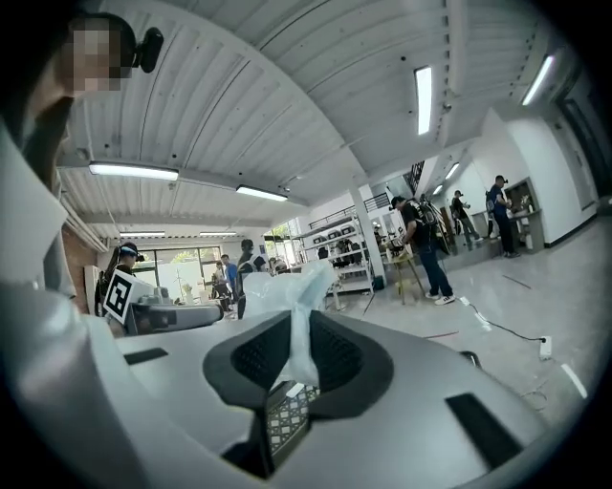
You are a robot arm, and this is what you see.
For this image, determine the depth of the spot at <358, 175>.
The spot at <358, 175> sits 338.9 cm from the camera.

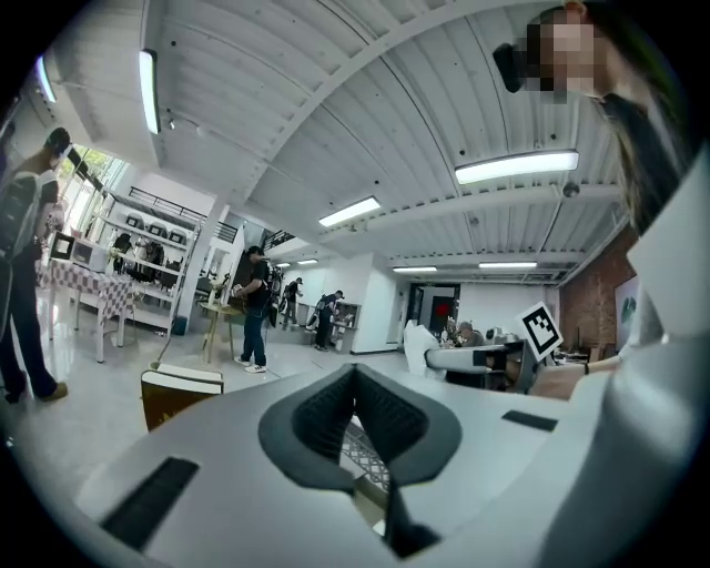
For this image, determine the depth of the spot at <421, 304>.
The spot at <421, 304> sits 595.7 cm from the camera.

